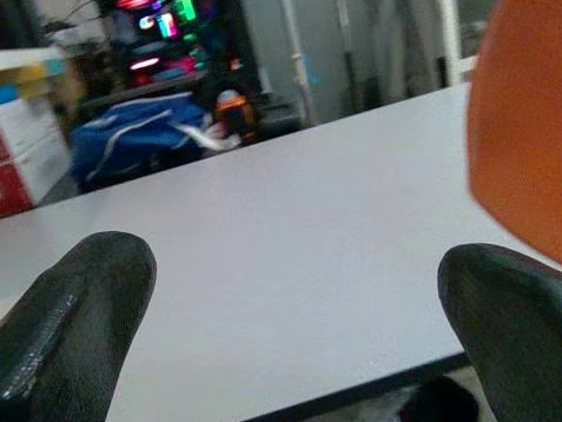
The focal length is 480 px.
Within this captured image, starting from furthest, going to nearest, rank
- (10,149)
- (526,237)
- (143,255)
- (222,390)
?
(10,149) > (222,390) > (526,237) > (143,255)

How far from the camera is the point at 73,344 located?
66 millimetres

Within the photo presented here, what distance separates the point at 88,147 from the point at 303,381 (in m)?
0.79

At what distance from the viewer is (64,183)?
3.474ft

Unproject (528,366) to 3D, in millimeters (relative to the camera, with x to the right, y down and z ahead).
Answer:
(38, 24, 76)

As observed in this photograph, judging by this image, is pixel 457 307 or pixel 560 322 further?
pixel 457 307

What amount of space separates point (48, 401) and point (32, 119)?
1.11 meters

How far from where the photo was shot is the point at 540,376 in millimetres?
73

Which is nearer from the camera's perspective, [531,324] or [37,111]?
[531,324]

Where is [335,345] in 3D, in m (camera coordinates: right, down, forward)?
(0.039, 0.099, 0.352)

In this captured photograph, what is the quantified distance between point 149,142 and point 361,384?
75.4 cm

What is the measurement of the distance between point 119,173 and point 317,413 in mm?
813

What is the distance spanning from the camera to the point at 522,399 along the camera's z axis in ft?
0.26

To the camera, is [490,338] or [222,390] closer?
[490,338]

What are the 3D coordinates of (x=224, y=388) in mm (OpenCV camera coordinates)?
(-40, 126, 338)

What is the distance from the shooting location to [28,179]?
0.92 meters

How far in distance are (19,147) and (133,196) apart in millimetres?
295

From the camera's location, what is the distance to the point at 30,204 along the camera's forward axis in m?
0.92

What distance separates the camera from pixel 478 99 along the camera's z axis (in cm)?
25.2

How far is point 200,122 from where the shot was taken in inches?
42.80

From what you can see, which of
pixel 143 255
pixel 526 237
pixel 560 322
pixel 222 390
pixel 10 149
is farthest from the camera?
pixel 10 149

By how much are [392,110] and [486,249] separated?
2.814ft

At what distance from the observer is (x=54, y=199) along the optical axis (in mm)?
959
